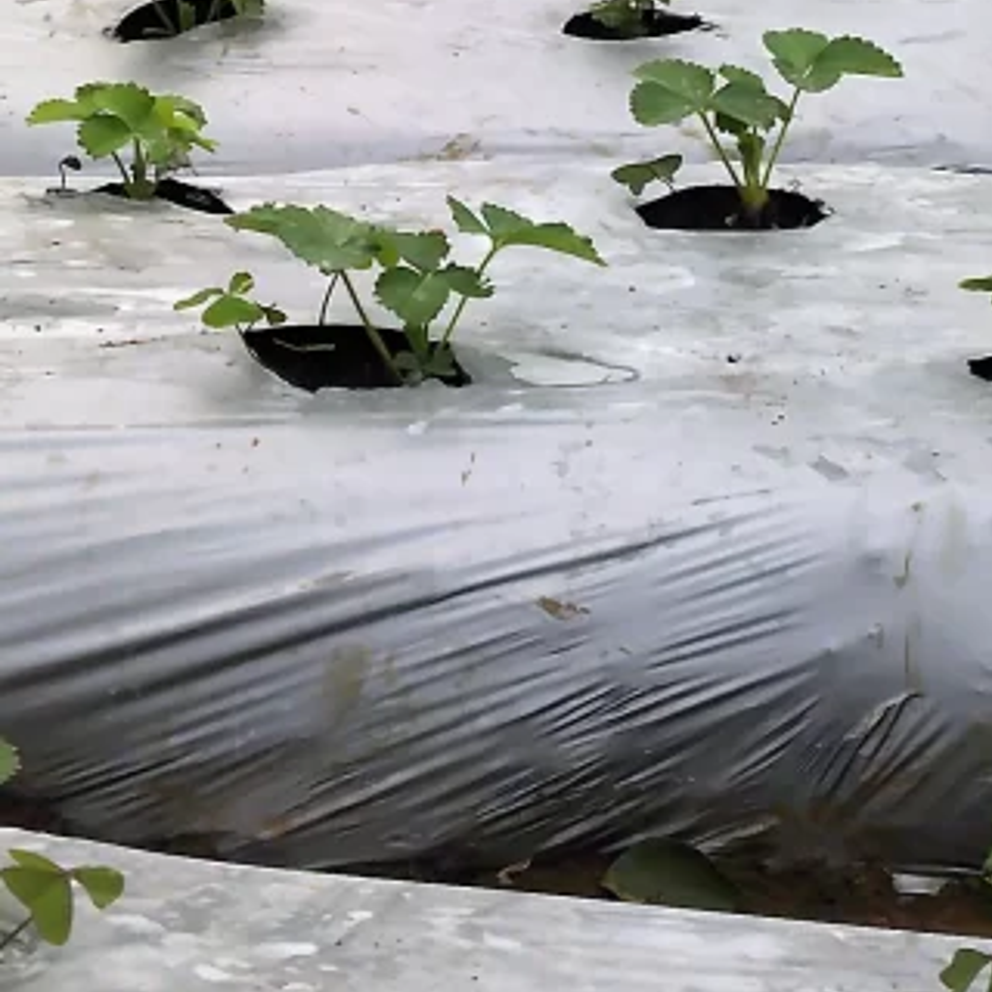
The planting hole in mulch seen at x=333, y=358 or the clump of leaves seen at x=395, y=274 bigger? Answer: clump of leaves
